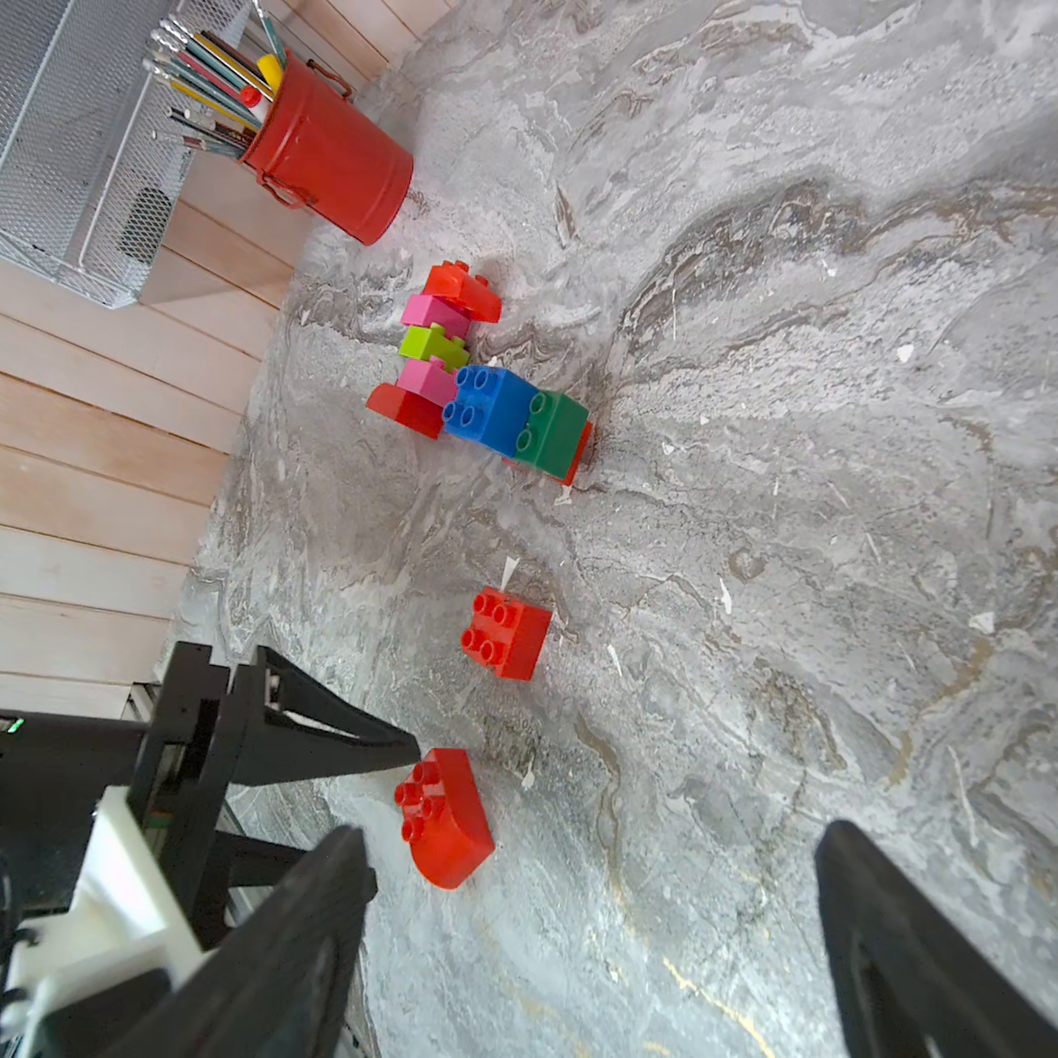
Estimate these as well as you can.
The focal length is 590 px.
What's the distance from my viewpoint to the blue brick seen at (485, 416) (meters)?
about 0.259 m

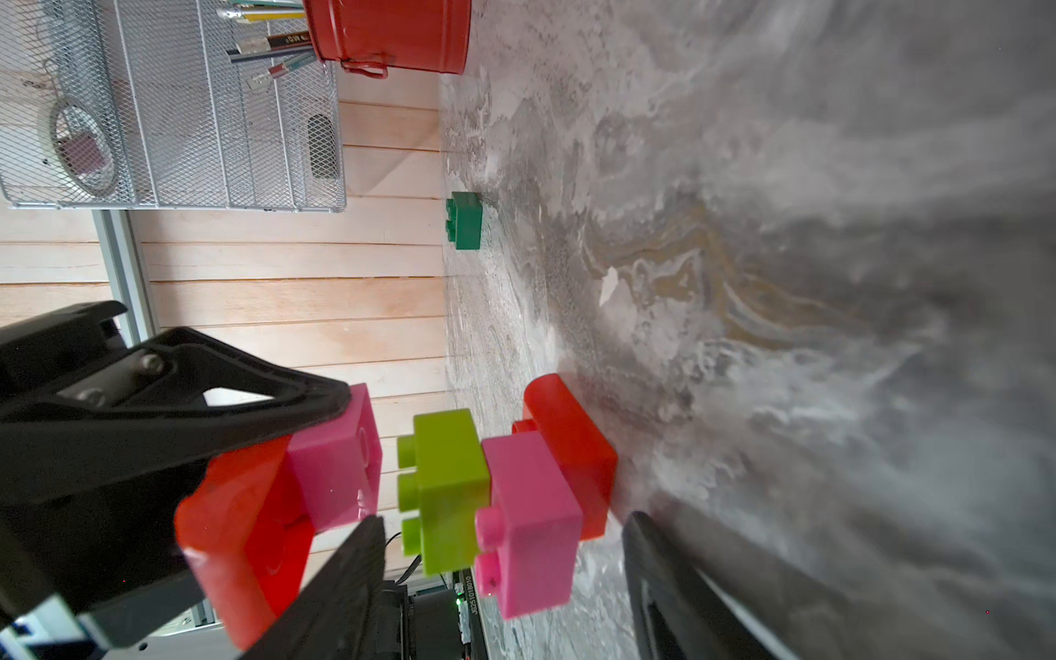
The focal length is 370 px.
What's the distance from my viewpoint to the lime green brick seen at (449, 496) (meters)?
about 0.094 m

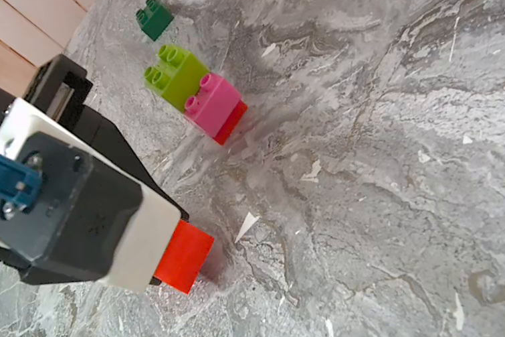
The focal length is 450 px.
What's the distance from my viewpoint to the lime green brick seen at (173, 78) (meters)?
about 0.287 m

